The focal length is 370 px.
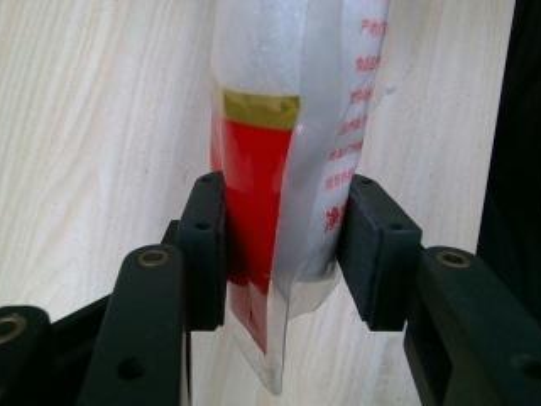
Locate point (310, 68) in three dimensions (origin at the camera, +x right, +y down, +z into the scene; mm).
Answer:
(7, -25, 67)

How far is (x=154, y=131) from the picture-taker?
23.3 centimetres

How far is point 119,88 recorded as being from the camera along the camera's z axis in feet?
0.779

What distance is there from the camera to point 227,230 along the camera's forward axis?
9.1cm

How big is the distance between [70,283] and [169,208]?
0.076 m

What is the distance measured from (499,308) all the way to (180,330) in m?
0.053

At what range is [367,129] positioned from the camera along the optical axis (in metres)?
0.230

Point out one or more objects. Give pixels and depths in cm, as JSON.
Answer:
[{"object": "bag", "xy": [286, 127], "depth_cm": 7.1}]

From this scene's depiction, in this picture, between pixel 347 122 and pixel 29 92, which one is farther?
pixel 29 92

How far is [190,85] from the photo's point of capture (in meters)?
0.237

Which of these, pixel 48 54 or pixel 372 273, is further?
pixel 48 54

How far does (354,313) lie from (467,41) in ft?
0.613

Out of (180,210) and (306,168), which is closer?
(306,168)

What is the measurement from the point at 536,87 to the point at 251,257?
355 millimetres

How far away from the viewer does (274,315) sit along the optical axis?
9.5cm

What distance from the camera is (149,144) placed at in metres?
0.231

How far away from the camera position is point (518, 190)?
1.041 feet

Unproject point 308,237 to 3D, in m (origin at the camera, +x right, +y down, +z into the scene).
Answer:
(0.009, 0.008, 0.088)
